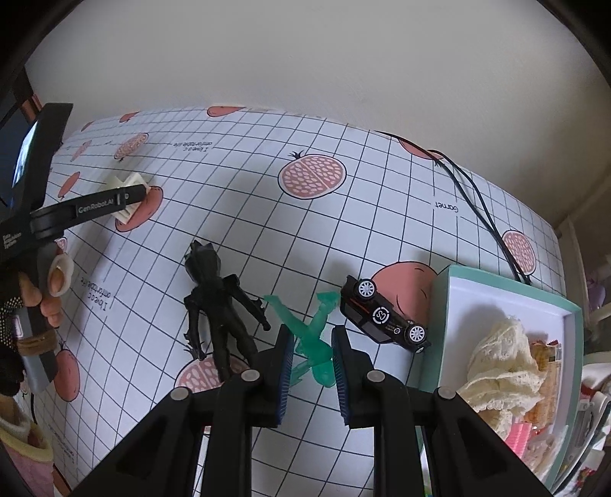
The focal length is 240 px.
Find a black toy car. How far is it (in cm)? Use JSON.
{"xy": [363, 306], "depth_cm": 14.3}
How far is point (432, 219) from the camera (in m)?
0.207
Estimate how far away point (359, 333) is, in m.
0.164
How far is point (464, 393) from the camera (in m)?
0.112
